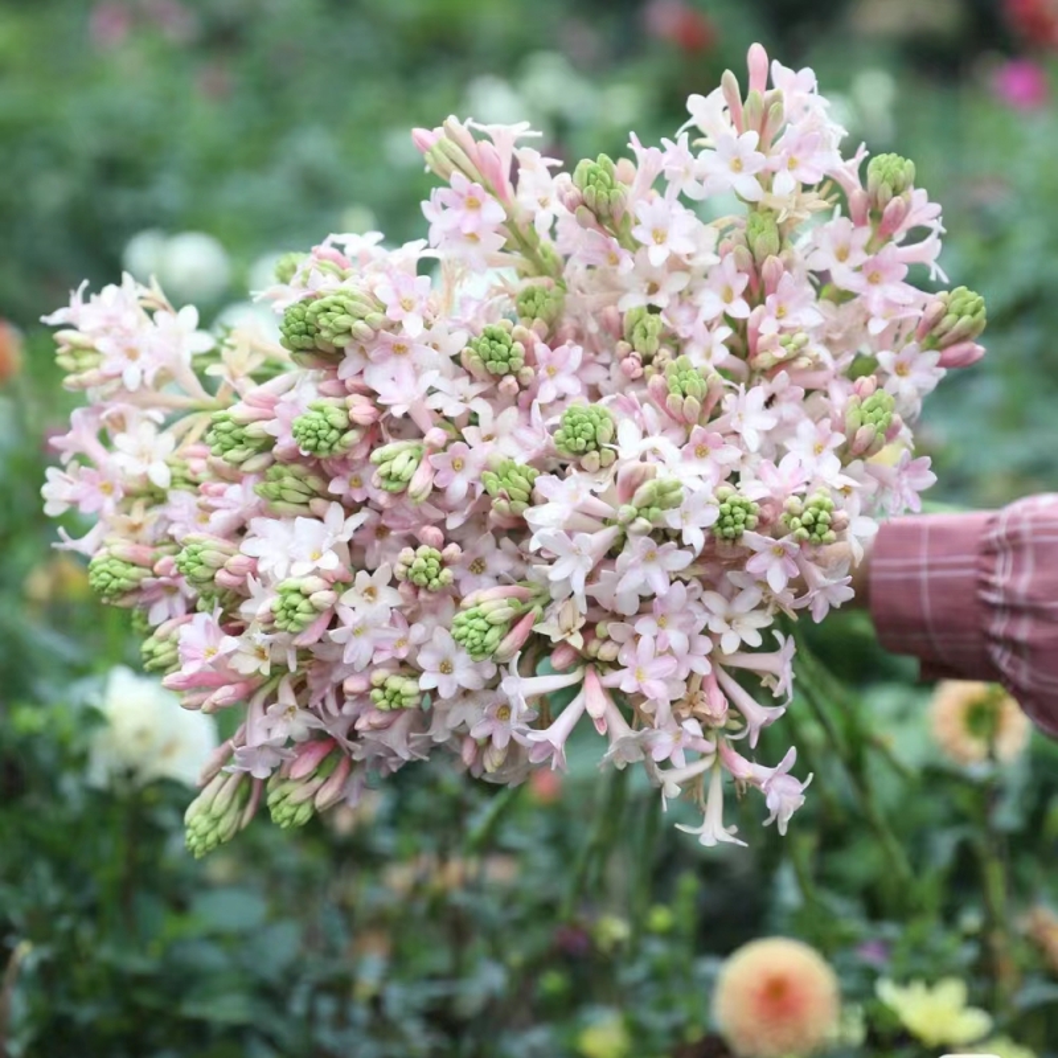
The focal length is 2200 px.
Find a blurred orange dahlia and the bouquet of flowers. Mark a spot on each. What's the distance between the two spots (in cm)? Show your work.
Blurred orange dahlia: at (977, 722), depth ~ 152.9 cm
Bouquet of flowers: at (527, 463), depth ~ 115.3 cm
Gap across the image ~ 35.6 cm
Depth gap = 152.9 - 115.3 = 37.6 cm
Straight-line distance = sqrt(gap across the image**2 + depth gap**2) = sqrt(35.6**2 + 37.6**2) = 51.8 cm
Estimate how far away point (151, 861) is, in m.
1.565
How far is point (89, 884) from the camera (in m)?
1.536
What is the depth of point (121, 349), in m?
1.225
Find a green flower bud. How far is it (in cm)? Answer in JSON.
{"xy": [331, 322], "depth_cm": 113.5}
